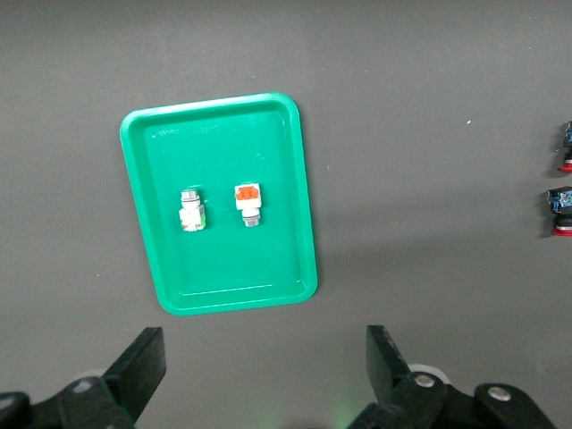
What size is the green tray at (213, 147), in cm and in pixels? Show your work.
True span ~ 33.3 cm
Edges: (206, 101), (231, 310)
Span in the image = sqrt((231 - 206)**2 + (310 - 101)**2) = 210 px
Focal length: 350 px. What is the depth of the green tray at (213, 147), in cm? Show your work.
Depth = focal length * true span / span in the image = 350 * 33.3 / 210 = 55.5 cm
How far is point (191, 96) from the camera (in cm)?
52.0
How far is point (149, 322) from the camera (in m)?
0.61
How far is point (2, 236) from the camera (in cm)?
56.8
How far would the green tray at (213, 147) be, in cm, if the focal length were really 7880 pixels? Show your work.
Depth = focal length * true span / span in the image = 7880 * 33.3 / 210 = 1249.5 cm
